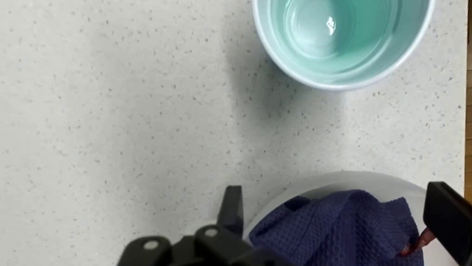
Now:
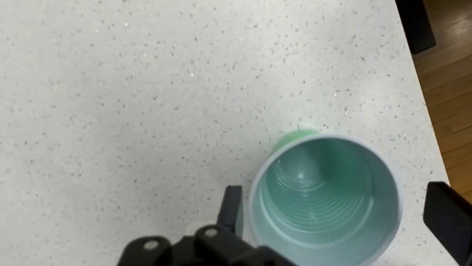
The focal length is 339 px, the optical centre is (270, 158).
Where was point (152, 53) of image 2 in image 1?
out of view
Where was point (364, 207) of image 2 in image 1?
[377, 47]
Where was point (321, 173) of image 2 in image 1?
[333, 44]
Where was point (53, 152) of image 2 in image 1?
out of view
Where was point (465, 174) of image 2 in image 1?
hidden
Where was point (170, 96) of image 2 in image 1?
out of view
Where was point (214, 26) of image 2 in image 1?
out of view
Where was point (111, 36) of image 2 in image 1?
out of view
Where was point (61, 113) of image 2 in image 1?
out of view
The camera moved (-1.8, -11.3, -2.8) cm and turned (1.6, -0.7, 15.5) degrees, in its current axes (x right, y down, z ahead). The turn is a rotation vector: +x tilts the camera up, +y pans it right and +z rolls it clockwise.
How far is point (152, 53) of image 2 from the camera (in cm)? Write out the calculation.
Same point in image 1: out of view, so can't triangulate
Depth by eye ~ 29.0 cm
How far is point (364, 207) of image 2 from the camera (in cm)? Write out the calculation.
Same point in image 1: (377, 47)
Lens distortion: small
With the camera's turn undone = (377, 47) rotated by (-1.6, 0.7, -15.5) degrees = (348, 32)
Disparity in y = 32 - 207 = -175 px
Pixels from centre = 32 - 158 = -126 px
Depth = (focal length * move down - pixels from centre * move ahead) / disparity = (339 * (-11.3) - (-126) * (-2.8)) / (-175) = (-3830.7 - 352.8) / (-175) = -4183.5 / (-175) = 23.9 cm
